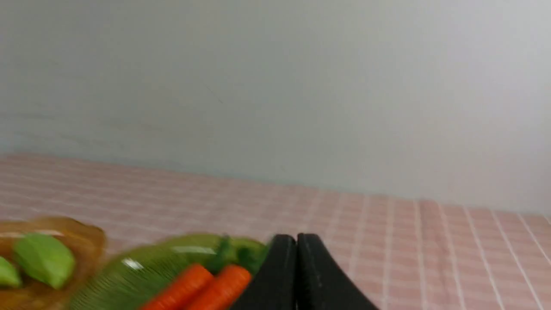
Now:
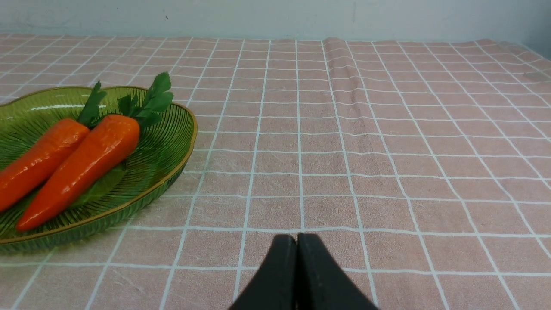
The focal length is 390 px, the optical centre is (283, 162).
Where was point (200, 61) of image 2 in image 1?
[303, 211]
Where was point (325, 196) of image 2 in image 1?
out of view
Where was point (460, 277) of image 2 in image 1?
out of view
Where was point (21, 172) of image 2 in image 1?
[159, 309]
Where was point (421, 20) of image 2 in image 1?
[517, 194]
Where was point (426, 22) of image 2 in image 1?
[522, 196]
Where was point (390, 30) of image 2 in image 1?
[485, 199]
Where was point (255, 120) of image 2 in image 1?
hidden
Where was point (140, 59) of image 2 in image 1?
[254, 203]
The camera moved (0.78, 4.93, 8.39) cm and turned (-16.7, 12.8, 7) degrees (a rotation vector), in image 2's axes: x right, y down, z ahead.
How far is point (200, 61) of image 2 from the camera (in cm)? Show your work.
Match in image 1: (303, 211)
Lens distortion: small
With the camera's turn undone = (303, 211) rotated by (16.7, -12.8, -7) degrees = (213, 99)
Shift in y = 99 - 61 = 38 px
Pixels from centre = 99 - 162 = -63 px
Depth = (focal length · move down - pixels from centre · move ahead) / shift = (390 · 4.93 - (-63) · 8.39) / 38 = (1922.7 - (-528.57)) / 38 = 2451.27 / 38 = 64.5 cm
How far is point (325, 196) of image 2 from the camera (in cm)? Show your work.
Match in image 1: out of view, so can't triangulate
Depth by eye ≈ 36.8 cm
